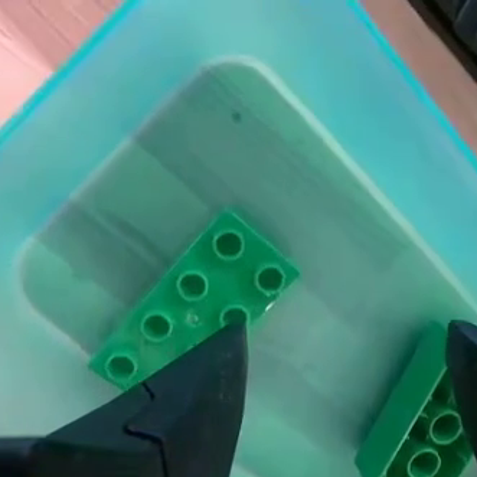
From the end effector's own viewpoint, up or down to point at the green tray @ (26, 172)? Up.
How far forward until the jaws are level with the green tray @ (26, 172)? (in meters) 0.05 meters.
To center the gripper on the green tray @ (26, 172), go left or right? Left.
